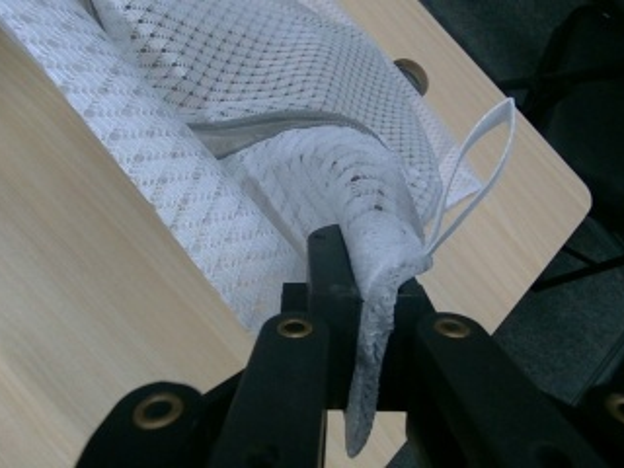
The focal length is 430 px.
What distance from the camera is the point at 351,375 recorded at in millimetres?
83

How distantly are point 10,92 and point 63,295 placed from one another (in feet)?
0.608

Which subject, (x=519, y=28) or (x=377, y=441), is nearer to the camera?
(x=377, y=441)

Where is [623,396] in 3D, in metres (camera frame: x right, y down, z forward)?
(0.043, 0.022, 0.058)

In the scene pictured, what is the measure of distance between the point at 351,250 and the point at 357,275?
11 millimetres

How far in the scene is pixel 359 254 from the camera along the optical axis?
92 mm

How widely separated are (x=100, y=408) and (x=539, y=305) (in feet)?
3.642

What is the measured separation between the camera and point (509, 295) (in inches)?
17.20

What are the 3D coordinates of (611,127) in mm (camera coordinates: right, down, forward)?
(550, -195, 775)

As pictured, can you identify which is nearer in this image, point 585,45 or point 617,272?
point 585,45

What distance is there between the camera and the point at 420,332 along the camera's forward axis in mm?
71

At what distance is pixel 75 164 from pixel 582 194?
52.7cm

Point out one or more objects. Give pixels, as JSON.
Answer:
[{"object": "mesh", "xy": [287, 108]}]

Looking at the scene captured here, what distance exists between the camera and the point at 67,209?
35.6cm

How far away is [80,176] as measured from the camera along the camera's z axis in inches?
14.31

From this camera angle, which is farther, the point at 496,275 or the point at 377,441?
the point at 496,275

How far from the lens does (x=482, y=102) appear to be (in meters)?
0.477

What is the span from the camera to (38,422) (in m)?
0.323
